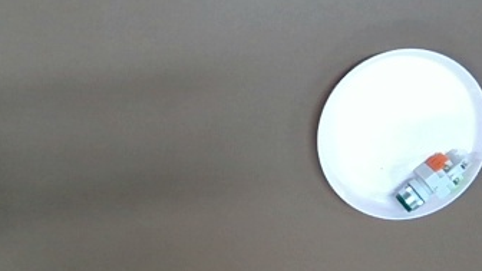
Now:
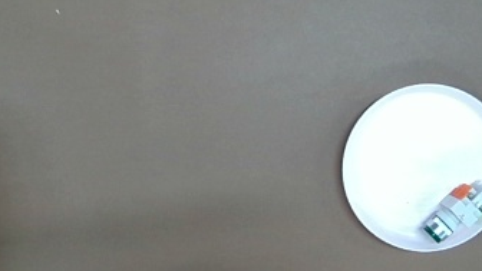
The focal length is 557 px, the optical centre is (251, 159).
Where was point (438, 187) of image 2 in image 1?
[413, 154]
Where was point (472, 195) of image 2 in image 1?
[448, 168]
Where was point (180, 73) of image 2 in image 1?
[146, 22]
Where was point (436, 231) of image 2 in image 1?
[408, 200]
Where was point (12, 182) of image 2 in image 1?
out of view
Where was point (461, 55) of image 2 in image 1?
[451, 17]
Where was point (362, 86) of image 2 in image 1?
[344, 46]
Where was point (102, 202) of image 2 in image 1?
[62, 158]
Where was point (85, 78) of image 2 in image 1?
[40, 22]
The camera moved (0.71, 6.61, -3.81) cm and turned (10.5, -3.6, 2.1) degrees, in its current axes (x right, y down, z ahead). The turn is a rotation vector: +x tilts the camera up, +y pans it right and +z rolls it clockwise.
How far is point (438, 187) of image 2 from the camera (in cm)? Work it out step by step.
In image 1: (413, 154)
Lens distortion: small
Corrected for the turn = (413, 154) rotated by (-10.5, 3.6, -2.1) degrees = (456, 251)
Parallax in y = 251 - 187 = 64 px
Pixels from centre = 251 - 159 = 92 px
Depth = (focal length * move down - pixels from centre * move ahead) / parallax = (557 * 6.61 - 92 * (-3.81)) / 64 = (3681.77 - (-350.52)) / 64 = 4032.29 / 64 = 63.0 cm
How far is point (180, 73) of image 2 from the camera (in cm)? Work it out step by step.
In image 1: (146, 22)
Lens distortion: small
Corrected for the turn = (146, 22) rotated by (-10.5, 3.6, -2.1) degrees = (181, 131)
Parallax in y = 131 - 73 = 58 px
Pixels from centre = 131 - 159 = -28 px
Depth = (focal length * move down - pixels from centre * move ahead) / parallax = (557 * 6.61 - (-28) * (-3.81)) / 58 = (3681.77 - 106.68) / 58 = 3575.09 / 58 = 61.6 cm
